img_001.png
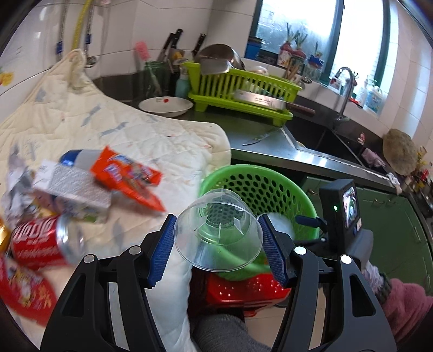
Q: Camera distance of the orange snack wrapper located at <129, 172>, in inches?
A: 7.7in
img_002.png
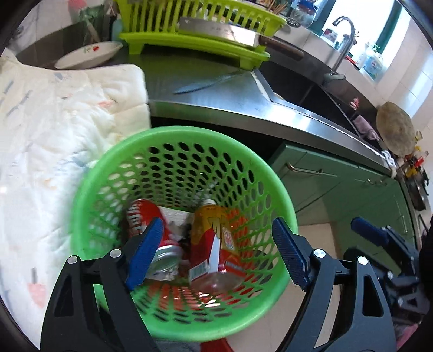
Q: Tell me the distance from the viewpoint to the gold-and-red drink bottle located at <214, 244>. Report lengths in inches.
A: 8.3in
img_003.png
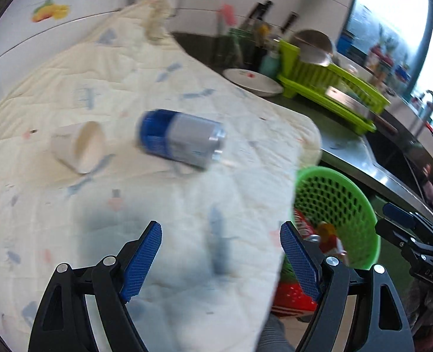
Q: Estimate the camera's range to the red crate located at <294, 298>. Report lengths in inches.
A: 15.6in
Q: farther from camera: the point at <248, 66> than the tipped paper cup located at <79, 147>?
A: yep
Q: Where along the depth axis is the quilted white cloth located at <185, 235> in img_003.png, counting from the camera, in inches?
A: 7.6in
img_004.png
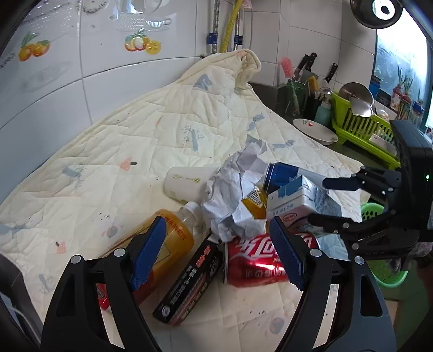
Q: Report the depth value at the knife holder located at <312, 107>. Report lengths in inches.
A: 25.2in
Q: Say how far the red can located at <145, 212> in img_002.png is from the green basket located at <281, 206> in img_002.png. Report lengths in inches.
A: 7.7in
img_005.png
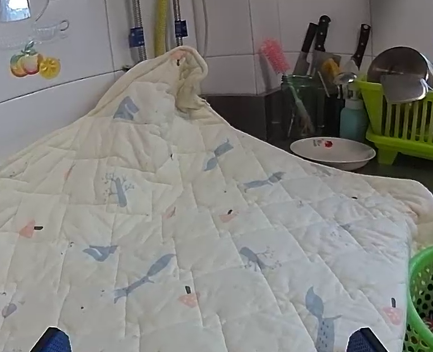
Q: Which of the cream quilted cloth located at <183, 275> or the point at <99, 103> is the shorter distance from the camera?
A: the cream quilted cloth located at <183, 275>
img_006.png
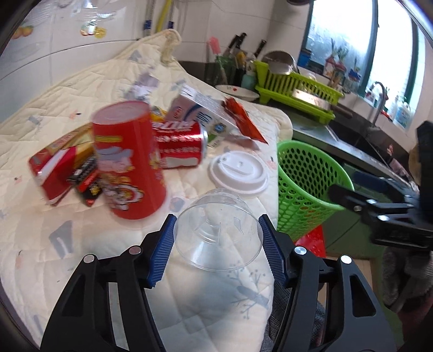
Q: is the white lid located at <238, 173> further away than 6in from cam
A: yep
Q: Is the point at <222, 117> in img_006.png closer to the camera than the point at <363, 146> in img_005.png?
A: yep
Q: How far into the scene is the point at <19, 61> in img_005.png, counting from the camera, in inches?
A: 17.8in
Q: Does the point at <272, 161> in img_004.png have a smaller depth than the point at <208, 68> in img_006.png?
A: yep
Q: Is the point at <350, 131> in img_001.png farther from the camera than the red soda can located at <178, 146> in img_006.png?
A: yep
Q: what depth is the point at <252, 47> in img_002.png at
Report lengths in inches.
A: 12.1in
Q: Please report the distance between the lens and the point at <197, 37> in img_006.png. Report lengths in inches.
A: 23.6in
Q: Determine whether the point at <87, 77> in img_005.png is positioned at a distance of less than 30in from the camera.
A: yep
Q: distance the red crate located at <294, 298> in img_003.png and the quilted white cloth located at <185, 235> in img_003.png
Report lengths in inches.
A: 16.8in
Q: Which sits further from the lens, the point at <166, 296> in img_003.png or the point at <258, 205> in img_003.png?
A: the point at <258, 205> in img_003.png
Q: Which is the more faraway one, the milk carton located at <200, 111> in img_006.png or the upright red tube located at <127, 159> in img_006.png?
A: the milk carton
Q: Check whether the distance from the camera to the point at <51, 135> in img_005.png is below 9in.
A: nope
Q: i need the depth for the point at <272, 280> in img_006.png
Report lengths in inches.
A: 5.6in
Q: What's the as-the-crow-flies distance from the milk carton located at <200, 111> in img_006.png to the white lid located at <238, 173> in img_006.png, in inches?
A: 4.4in
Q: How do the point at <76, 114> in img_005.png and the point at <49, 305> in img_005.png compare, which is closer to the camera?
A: the point at <49, 305> in img_005.png
